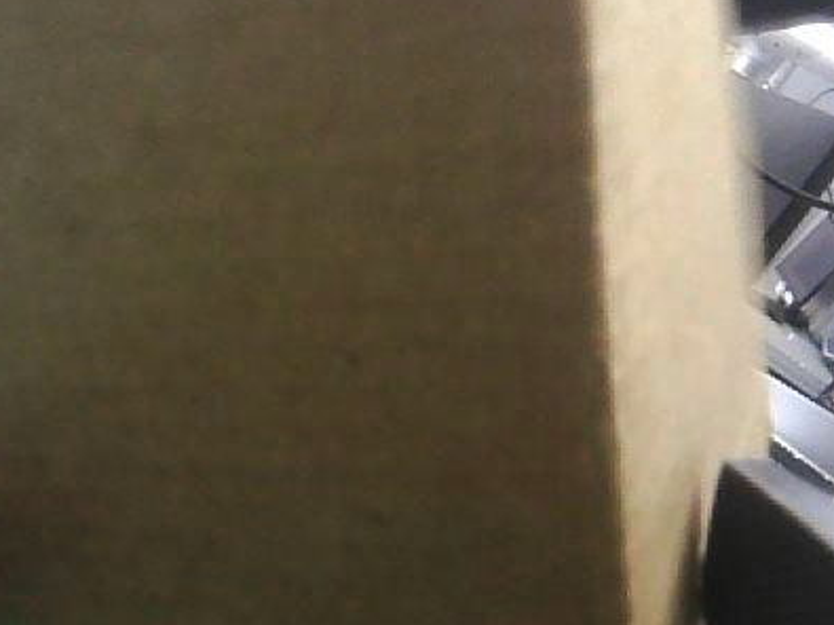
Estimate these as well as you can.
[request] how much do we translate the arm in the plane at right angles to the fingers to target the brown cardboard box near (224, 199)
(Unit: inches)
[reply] left by 0.4, then up by 1.8
